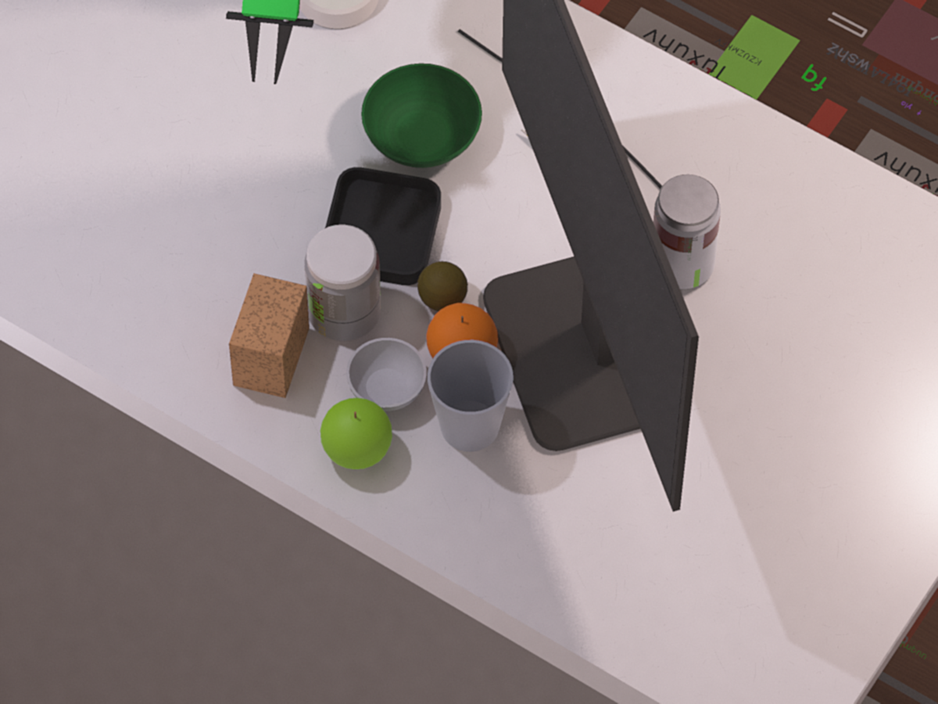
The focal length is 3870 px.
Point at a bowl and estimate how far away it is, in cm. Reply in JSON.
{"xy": [387, 373], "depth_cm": 410.8}
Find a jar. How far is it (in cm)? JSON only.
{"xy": [342, 282], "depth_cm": 403.0}
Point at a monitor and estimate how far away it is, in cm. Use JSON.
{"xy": [618, 287], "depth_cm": 383.6}
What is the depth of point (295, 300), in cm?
405.3
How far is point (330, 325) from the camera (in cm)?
410.1
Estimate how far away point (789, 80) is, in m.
5.236
